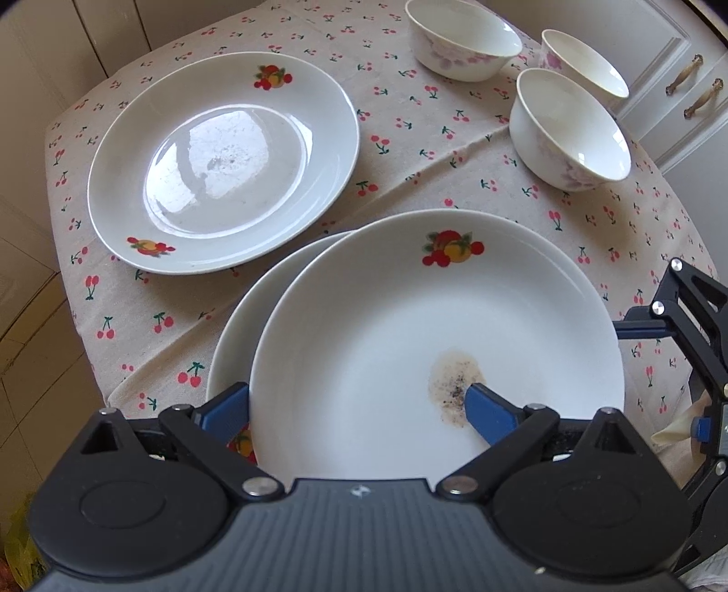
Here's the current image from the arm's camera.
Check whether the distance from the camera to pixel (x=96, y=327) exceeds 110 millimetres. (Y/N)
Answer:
Y
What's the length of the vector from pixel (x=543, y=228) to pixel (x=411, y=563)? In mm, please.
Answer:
242 millimetres
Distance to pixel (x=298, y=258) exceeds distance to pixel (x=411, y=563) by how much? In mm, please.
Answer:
118 millimetres
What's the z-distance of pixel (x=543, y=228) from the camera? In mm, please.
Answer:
221 millimetres
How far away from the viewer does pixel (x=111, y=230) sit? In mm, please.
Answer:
158 millimetres
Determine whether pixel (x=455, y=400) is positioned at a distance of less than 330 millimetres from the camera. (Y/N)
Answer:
Y
